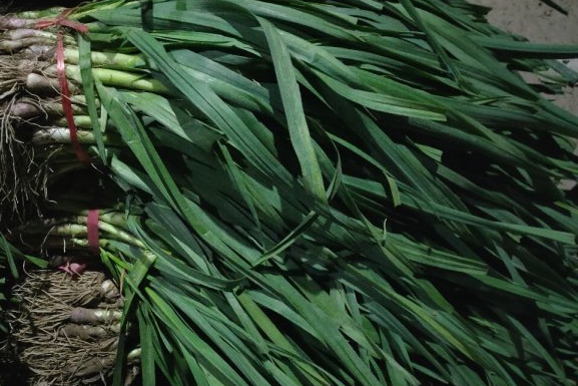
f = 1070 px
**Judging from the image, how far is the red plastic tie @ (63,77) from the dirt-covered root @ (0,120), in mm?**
67

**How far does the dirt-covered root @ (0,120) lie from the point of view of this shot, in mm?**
941

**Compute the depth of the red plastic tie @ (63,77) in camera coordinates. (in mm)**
943

